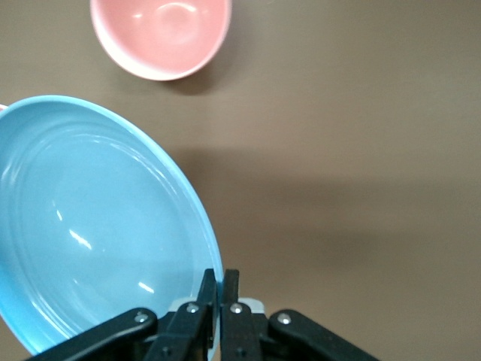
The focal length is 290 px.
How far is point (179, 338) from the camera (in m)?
0.093
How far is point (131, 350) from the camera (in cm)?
10.2
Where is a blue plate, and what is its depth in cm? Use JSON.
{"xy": [107, 233], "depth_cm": 18.8}
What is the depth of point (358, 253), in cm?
37.0
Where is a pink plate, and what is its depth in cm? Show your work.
Position in the image: (159, 39)
Endpoints: (99, 40), (223, 40)
Size in pixels = 223 - 99 = 124 px
True size ≈ 12.6 cm
Distance from the camera = focal length · true size / size in pixels = 290 · 12.6 / 124 = 29.5 cm
